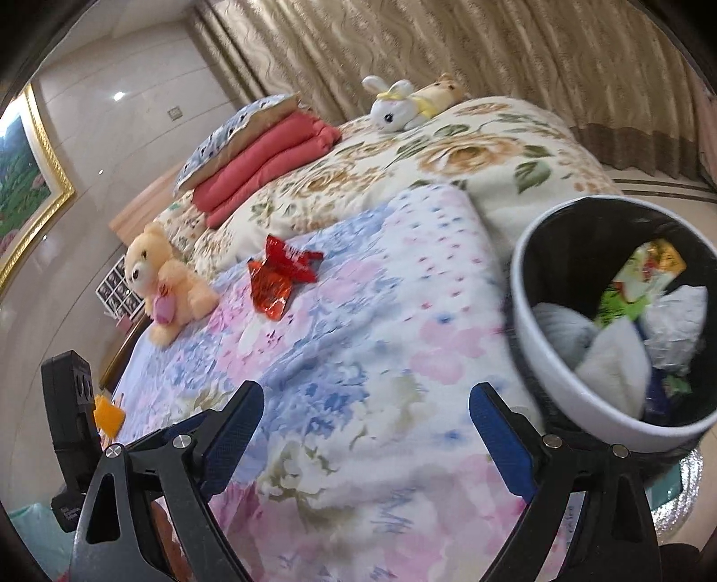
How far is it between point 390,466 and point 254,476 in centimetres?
11.2

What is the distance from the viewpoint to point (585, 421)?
94mm

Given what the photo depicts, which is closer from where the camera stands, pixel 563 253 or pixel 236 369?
pixel 563 253

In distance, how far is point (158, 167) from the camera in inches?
42.89

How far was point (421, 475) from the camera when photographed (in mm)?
133

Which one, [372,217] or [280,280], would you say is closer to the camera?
[280,280]

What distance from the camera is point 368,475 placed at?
14.6 cm

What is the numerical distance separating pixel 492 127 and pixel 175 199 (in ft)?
4.652

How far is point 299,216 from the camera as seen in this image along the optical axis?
55.4 cm

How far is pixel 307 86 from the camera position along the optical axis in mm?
1219

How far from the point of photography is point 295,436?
0.191 metres

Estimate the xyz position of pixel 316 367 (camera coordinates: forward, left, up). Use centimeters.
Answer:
(23.2, 4.2, -5.2)

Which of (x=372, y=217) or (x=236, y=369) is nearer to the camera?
(x=236, y=369)

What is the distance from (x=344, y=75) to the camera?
44.65 inches

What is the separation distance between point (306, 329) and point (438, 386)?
15.5 centimetres

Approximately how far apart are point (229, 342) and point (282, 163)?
71.2cm

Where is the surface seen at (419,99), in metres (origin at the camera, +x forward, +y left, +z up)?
(0.630, -0.160, 0.612)

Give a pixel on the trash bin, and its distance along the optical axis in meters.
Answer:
[578,394], 0.093 meters
